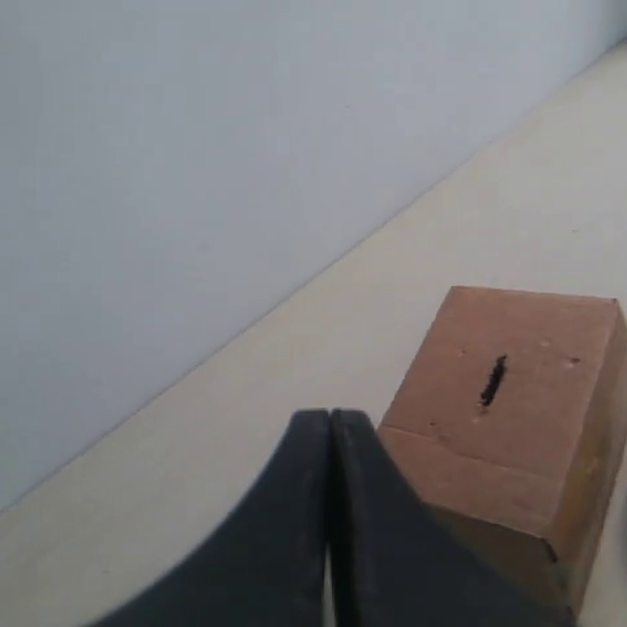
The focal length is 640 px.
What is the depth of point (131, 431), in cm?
75.0
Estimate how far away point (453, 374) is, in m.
0.474
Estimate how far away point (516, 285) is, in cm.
66.7
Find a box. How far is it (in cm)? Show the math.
Pixel: (515, 406)
Edge pixels: (391, 403), (619, 465)
Apparent size = sqrt((619 - 391)^2 + (465 - 403)^2) = 236 px
True size ≈ 17.2 cm
Distance = focal length * true size / apparent size = 640 * 17.2 / 236 = 46.6 cm
